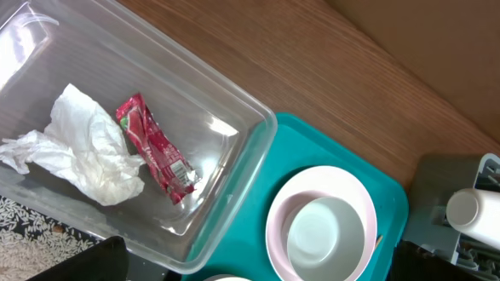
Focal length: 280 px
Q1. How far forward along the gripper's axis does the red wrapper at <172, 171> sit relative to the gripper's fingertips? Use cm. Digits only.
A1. 22.4

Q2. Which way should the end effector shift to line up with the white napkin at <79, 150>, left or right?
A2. left

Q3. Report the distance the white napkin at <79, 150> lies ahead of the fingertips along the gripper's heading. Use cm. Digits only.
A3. 18.8

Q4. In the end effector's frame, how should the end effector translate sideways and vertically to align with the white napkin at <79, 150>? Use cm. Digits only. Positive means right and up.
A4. -19.0, -5.0

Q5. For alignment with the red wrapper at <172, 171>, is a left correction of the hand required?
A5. yep

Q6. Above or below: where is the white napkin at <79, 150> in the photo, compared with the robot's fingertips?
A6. above

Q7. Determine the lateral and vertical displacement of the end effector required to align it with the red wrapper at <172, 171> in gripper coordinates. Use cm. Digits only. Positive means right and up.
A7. -10.9, -9.6

